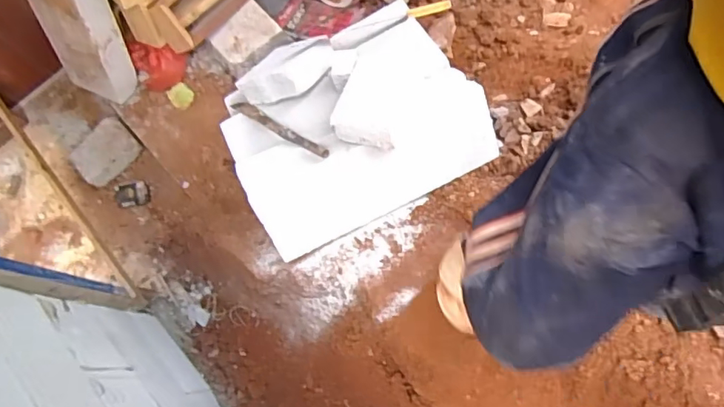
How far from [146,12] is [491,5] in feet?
3.465

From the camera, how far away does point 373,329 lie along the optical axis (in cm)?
125.5

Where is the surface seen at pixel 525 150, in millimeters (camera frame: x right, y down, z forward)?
(406, -132, 1336)

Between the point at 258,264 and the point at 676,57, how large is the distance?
1146mm

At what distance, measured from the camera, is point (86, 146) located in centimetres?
173.8

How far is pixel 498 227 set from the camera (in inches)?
24.79

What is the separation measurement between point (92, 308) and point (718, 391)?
1308 millimetres

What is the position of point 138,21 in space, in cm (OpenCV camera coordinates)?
(-66.4, -53.9, 159.4)

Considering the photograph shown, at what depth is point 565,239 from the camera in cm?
48.2

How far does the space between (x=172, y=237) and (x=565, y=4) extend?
1442mm

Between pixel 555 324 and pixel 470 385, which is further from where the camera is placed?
pixel 470 385

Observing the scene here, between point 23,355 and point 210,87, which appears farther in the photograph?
point 210,87

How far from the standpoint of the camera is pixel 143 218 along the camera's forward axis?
69.40 inches

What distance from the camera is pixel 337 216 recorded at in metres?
1.304

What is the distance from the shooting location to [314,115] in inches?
53.66

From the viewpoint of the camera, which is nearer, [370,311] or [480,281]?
[480,281]

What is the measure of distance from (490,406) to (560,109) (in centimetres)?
74.5

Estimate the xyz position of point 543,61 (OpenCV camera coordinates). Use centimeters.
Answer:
(53.4, -41.8, 158.5)

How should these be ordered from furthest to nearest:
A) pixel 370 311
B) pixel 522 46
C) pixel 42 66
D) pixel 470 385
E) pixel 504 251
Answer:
pixel 42 66 → pixel 522 46 → pixel 370 311 → pixel 470 385 → pixel 504 251

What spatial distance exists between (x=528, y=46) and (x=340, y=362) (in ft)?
3.533

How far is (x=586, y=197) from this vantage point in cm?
46.1

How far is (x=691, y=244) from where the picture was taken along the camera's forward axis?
46.2 cm

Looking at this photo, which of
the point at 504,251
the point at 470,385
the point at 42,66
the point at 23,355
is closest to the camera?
the point at 504,251
